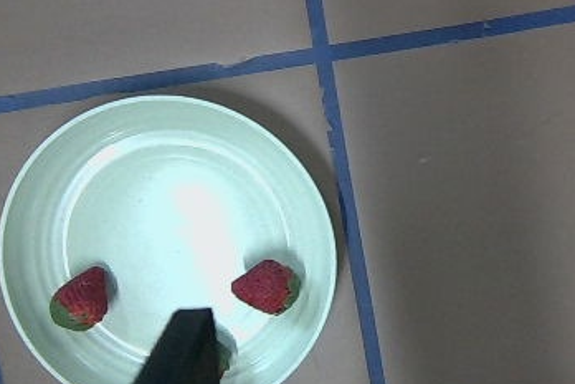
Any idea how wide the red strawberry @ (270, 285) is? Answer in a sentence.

The real width of the red strawberry @ (270, 285) is roughly 3.2 centimeters.

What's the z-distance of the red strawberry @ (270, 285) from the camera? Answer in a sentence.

The z-distance from the camera to the red strawberry @ (270, 285) is 45.2 centimeters.

